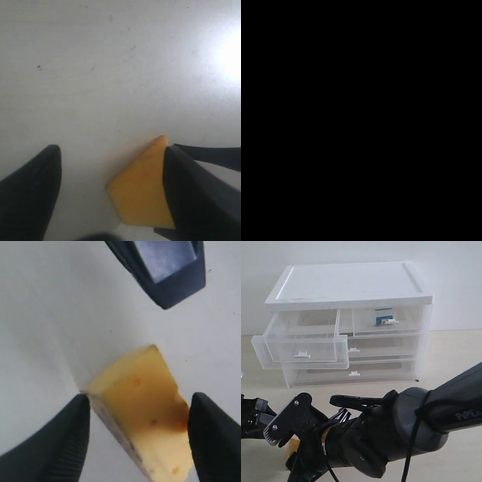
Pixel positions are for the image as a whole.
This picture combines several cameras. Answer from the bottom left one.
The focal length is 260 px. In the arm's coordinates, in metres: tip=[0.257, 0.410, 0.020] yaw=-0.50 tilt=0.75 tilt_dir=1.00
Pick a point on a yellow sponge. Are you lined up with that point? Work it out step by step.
Yellow sponge: pixel (140, 386)
Where the gripper would land if it went straight down: (140, 411)
Gap right in the image ≈ -0.002 m
Gap up in the image ≈ 0.009 m
Image right, in the arm's axes = (cos(yaw), sin(yaw)) = (cos(-0.50), sin(-0.50)) = (0.878, -0.479)
Image up, in the arm's axes = (-sin(yaw), cos(yaw)) = (0.479, 0.878)
Move = gap right × image right + gap up × image up = -0.002 × (0.878, -0.479) + 0.009 × (0.479, 0.878) = (0.003, 0.009) m
New position = tip + move = (0.257, 0.410) + (0.003, 0.009) = (0.260, 0.419) m
Distance to move = √(0.003² + 0.009²) = 0.009 m
Lined up (within 0.02 m)? 0.009 < 0.02, so yes
